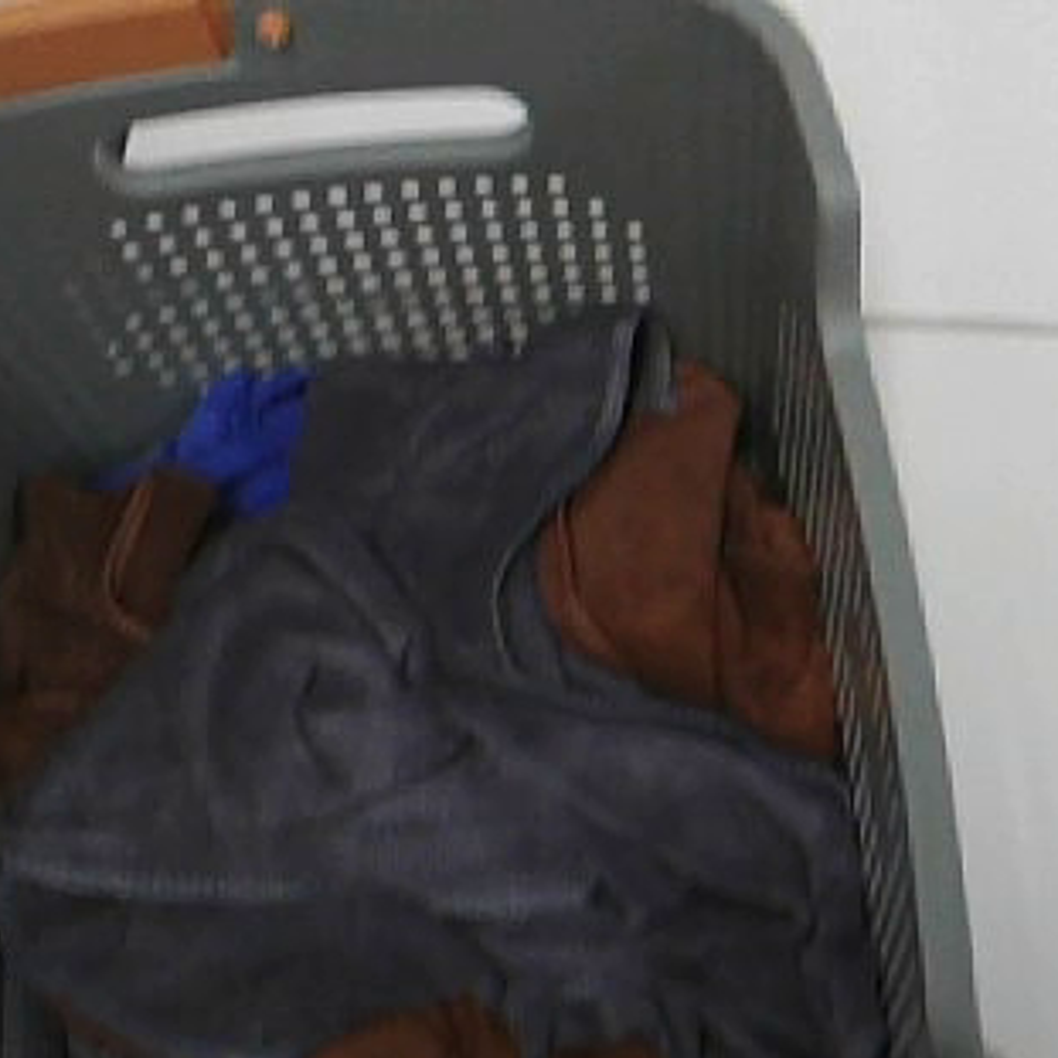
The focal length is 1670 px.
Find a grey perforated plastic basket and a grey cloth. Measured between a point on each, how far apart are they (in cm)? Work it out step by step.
Grey perforated plastic basket: at (11, 304), depth ≈ 47.8 cm
Grey cloth: at (358, 801), depth ≈ 47.9 cm
Gap in the image plane ≈ 17.1 cm
Depth gap = 47.9 − 47.8 = 0.1 cm
Straight-line distance = √(gap in the image plane² + depth gap²) = √(17.1² + 0.1²) = 17.1 cm
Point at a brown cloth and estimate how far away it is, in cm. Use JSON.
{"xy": [675, 576], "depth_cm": 49.8}
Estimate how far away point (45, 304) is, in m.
0.484
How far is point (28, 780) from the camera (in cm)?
47.1
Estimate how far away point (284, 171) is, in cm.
46.4
